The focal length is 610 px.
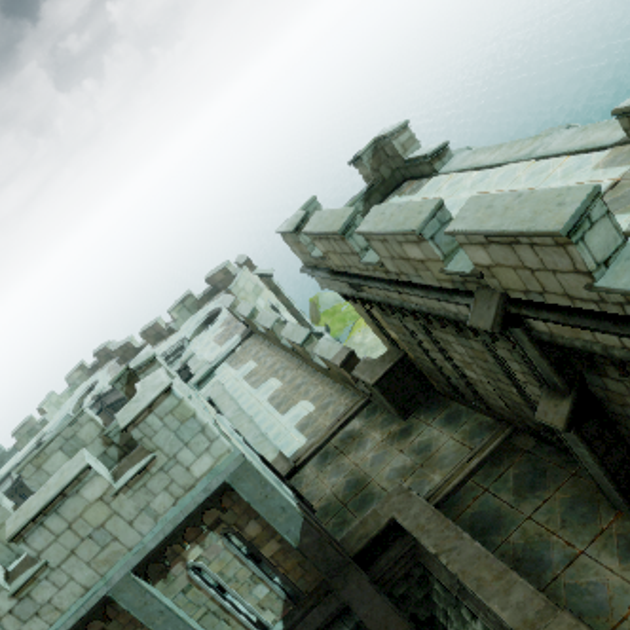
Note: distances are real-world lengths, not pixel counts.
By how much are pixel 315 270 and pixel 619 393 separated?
8188mm

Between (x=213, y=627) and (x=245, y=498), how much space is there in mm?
3041

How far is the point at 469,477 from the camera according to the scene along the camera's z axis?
13.7m

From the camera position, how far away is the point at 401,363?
16.5 m

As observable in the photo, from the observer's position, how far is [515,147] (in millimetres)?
13381

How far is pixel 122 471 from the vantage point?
11.1 m

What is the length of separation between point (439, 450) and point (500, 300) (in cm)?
691

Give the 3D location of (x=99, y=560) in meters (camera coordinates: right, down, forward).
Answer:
(-4.12, 4.71, 10.81)

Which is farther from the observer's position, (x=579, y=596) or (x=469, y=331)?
(x=469, y=331)

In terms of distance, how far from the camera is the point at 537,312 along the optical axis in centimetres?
836

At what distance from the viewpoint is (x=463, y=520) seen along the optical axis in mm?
12814

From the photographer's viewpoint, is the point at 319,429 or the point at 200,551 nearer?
the point at 200,551

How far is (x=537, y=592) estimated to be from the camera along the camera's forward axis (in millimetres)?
9794

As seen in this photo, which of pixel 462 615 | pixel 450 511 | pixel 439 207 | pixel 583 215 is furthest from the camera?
pixel 450 511

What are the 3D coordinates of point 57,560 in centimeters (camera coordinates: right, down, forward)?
(-483, 463, 1052)

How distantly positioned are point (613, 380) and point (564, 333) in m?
1.19

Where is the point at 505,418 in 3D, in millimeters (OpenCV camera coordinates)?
(4137, 2361, 14065)

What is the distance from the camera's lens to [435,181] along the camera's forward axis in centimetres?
1515

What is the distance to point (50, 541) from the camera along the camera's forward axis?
10434 millimetres

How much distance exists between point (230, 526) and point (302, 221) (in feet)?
24.8

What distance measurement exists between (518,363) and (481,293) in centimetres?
239

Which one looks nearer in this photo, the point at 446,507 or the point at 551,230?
the point at 551,230

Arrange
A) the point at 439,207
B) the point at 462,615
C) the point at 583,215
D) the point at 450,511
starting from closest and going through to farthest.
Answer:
the point at 583,215, the point at 439,207, the point at 462,615, the point at 450,511
